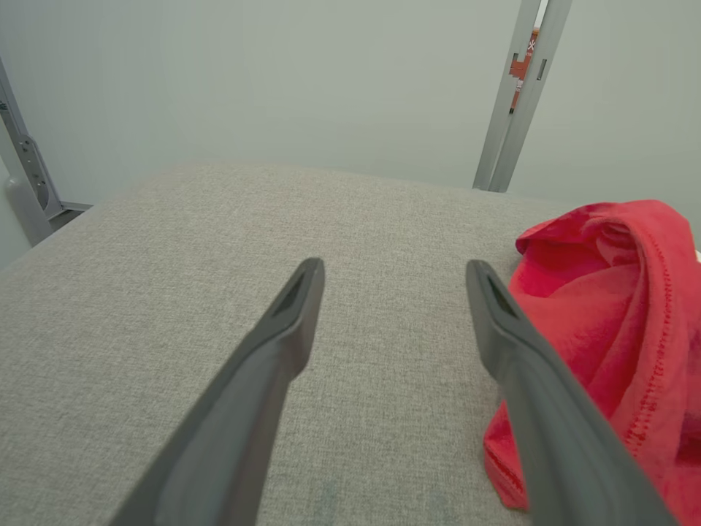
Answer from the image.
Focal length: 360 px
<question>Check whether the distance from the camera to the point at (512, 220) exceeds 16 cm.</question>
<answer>Yes.</answer>
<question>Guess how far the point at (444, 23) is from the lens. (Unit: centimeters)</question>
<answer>56.7 cm.</answer>
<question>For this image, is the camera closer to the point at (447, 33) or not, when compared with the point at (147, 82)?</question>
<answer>Yes.</answer>
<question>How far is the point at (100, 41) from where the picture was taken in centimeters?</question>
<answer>66.0 cm.</answer>
